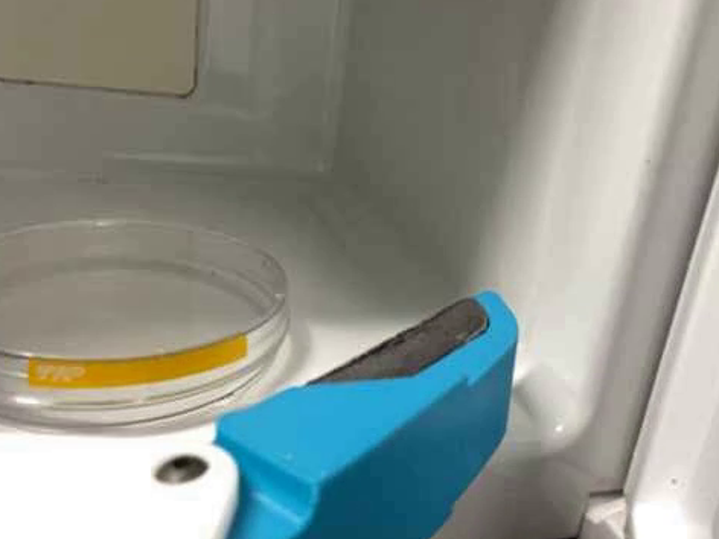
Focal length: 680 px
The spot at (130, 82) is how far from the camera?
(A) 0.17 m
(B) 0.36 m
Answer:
B
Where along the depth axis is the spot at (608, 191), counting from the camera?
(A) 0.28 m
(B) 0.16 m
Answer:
B
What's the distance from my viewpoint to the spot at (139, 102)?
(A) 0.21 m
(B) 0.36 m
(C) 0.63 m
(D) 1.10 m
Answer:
B
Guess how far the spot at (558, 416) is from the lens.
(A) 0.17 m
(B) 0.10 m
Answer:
A
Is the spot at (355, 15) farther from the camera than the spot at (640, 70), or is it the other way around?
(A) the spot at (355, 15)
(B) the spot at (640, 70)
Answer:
A
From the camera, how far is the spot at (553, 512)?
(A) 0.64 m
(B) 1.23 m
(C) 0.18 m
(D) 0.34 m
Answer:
C
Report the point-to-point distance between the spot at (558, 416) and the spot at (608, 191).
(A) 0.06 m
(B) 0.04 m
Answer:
A
